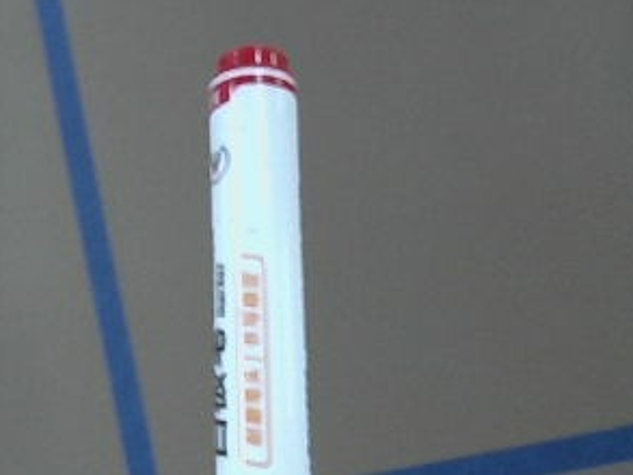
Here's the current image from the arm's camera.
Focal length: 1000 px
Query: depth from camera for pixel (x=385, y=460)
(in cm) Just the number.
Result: 30.9
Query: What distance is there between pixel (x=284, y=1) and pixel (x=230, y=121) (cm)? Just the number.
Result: 20.2
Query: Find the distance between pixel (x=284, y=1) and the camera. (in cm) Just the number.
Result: 34.7
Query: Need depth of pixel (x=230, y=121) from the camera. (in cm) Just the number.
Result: 15.5
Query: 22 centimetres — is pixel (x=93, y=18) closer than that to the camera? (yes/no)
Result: No.
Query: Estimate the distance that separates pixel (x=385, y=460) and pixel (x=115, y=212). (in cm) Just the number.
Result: 12.3
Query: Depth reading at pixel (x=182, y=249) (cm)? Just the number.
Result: 33.4
